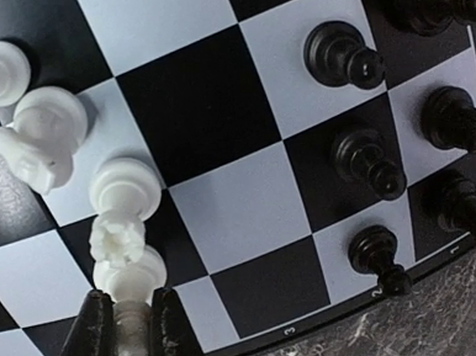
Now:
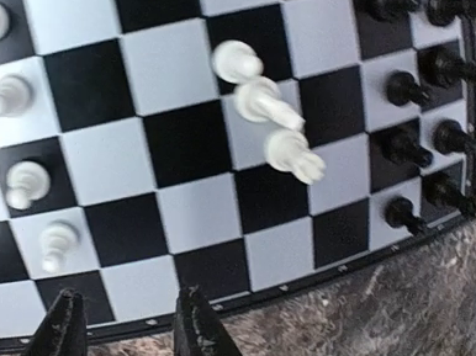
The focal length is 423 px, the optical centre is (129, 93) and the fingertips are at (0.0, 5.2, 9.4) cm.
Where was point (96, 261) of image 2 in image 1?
out of view
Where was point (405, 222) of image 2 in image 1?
[373, 268]
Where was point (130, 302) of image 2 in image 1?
out of view
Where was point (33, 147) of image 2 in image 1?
out of view
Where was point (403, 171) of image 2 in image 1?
[368, 190]
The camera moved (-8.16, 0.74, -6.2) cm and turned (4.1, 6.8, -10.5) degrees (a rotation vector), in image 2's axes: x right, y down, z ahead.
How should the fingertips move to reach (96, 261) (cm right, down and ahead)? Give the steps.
In image 1: out of view, so can't triangulate
Depth by eye ~ 17.2 cm
Right of the camera ~ -1.4 cm
Down from the camera ~ 7.3 cm
Offset = (right, down, depth) - fingertips = (-1.4, 7.3, 17.2) - (0.0, 5.2, 9.4) = (-1.4, 2.1, 7.8) cm
Would closing now pinch that exact spot? no
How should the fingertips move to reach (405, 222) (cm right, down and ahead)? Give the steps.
In image 1: (373, 268)
Lens distortion: too large to triangulate
Depth by eye ~ 16.2 cm
Right of the camera ~ 12.9 cm
Down from the camera ~ 6.0 cm
Offset = (right, down, depth) - fingertips = (12.9, 6.0, 16.2) - (0.0, 5.2, 9.4) = (12.9, 0.8, 6.8) cm
Would closing now pinch that exact spot? no
